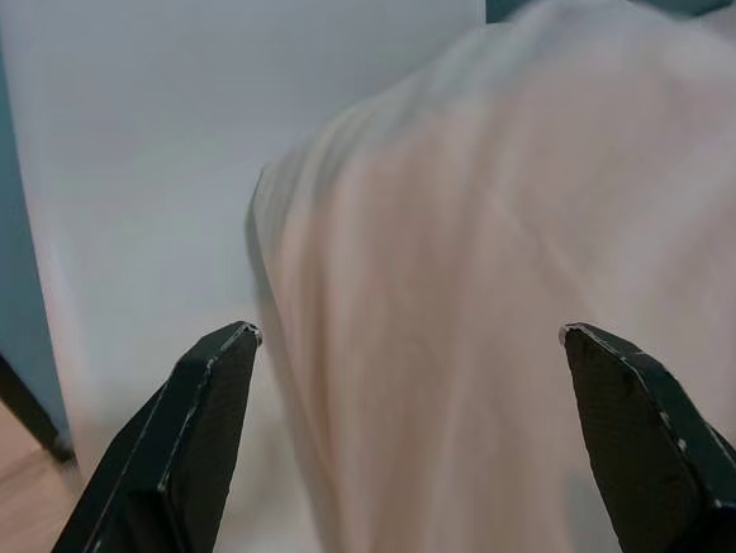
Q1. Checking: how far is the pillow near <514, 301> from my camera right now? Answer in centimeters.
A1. 18.9

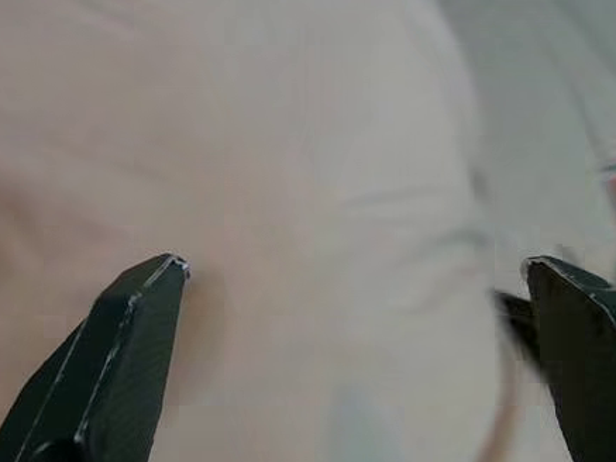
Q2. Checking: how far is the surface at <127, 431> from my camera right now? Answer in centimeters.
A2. 8.2

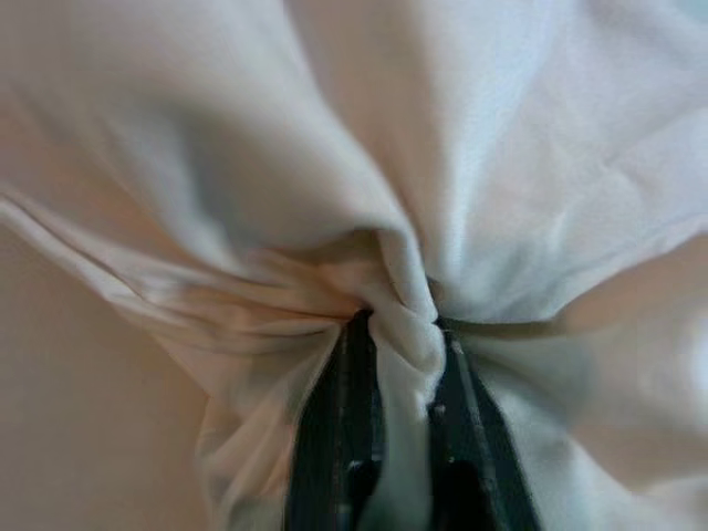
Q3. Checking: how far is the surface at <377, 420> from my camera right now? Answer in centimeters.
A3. 6.8

